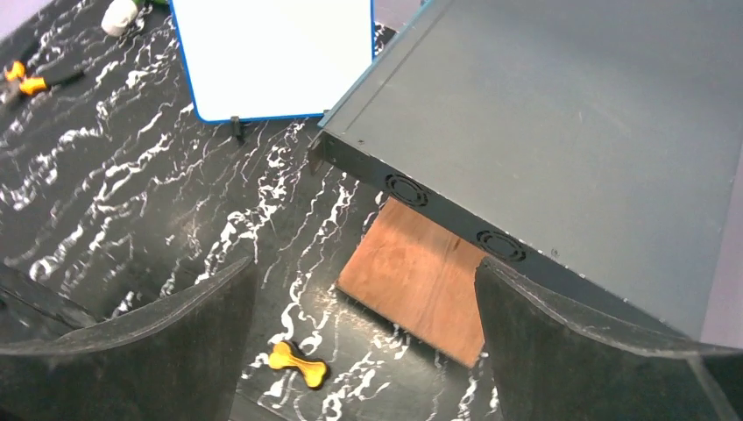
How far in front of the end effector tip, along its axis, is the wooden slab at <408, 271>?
approx. 0.210 m
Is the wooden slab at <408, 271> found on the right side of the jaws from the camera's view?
yes
